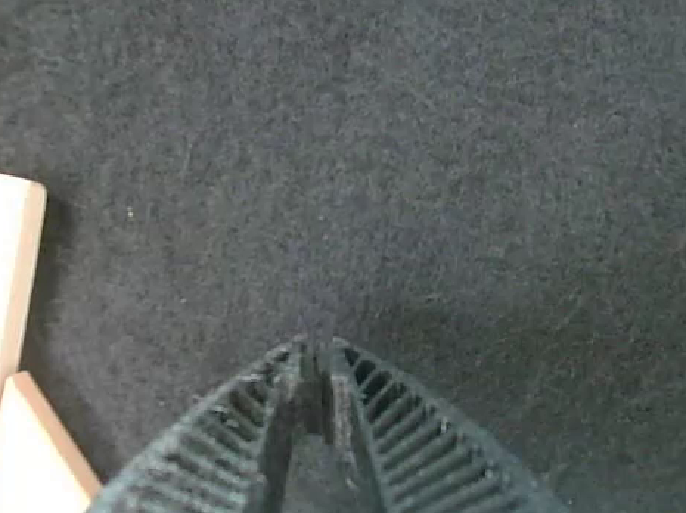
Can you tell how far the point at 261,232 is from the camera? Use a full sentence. The distance from the camera to the point at 261,232 is 5.5 inches.
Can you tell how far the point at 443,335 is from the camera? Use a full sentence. The distance from the camera to the point at 443,335 is 5.5 inches.
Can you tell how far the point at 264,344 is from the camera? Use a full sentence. The distance from the camera to the point at 264,344 is 5.5 inches.
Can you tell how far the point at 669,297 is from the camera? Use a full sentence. The distance from the camera to the point at 669,297 is 5.4 inches.
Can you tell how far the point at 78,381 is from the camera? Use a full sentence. The distance from the camera to the point at 78,381 is 5.5 inches.
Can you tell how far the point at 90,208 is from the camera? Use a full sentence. The distance from the camera to the point at 90,208 is 5.6 inches.
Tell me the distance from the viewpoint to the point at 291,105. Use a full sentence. The estimated depth of the point at 291,105 from the camera is 5.6 inches.
